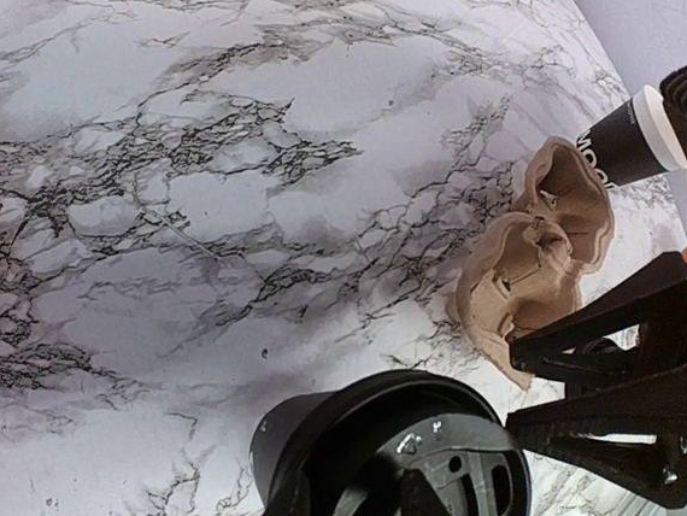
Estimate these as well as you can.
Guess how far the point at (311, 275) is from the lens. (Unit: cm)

23.1 cm

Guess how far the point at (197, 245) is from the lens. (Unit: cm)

21.0 cm

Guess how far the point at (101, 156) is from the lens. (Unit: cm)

19.9 cm

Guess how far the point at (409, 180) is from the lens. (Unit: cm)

27.6 cm

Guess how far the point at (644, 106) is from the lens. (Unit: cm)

27.8 cm

